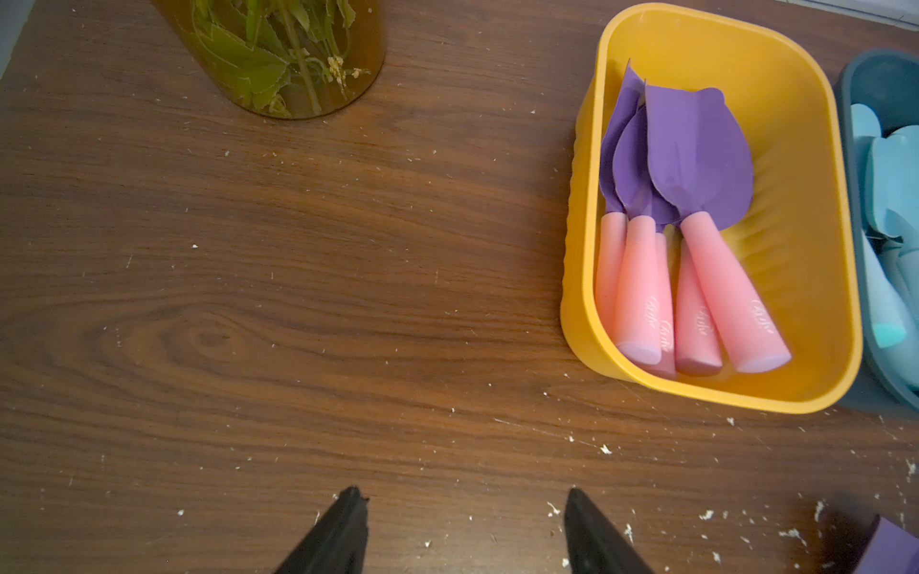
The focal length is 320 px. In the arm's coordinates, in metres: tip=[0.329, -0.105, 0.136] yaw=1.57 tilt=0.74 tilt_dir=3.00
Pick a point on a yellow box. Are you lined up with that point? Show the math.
Yellow box: at (579, 297)
Where the gripper would land if lowered straight down: (436, 432)
Gap right in the image ≈ 0.076 m
Gap up in the image ≈ 0.073 m
Image right, in the arm's axes = (cos(yaw), sin(yaw)) = (cos(1.57), sin(1.57)) = (0.001, 1.000)
Image up, in the arm's axes = (-sin(yaw), cos(yaw)) = (-1.000, 0.001)
Move = gap right × image right + gap up × image up = 0.076 × (0.001, 1.000) + 0.073 × (-1.000, 0.001) = (-0.073, 0.076) m
New position = tip + move = (0.329, -0.105) + (-0.073, 0.076) = (0.256, -0.029) m
Length of the move = √((-0.073)² + 0.076²) = 0.105 m
Lined up (within 0.02 m)? 0.105 ≥ 0.02, so no
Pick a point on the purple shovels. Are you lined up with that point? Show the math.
Purple shovels: at (697, 150)
Where the gripper would land if lowered straight down: (436, 432)
Gap right in the image ≈ 0.187 m
Gap up in the image ≈ 0.185 m
Image right, in the arm's axes = (cos(yaw), sin(yaw)) = (cos(1.57), sin(1.57)) = (0.001, 1.000)
Image up, in the arm's axes = (-sin(yaw), cos(yaw)) = (-1.000, 0.001)
Move = gap right × image right + gap up × image up = 0.187 × (0.001, 1.000) + 0.185 × (-1.000, 0.001) = (-0.185, 0.187) m
New position = tip + move = (0.329, -0.105) + (-0.185, 0.187) = (0.144, 0.082) m
Length of the move = √((-0.185)² + 0.187²) = 0.263 m
Lined up (within 0.02 m)? 0.263 ≥ 0.02, so no
